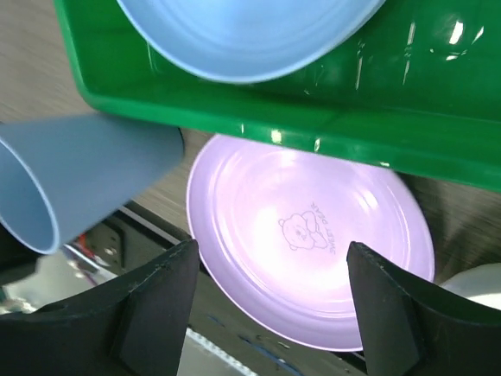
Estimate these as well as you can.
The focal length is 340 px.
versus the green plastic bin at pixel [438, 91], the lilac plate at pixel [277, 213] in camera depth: farther
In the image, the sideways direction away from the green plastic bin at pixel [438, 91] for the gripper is left.
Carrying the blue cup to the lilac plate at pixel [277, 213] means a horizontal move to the right in the frame.
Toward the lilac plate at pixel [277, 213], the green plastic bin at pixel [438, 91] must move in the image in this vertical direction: down.
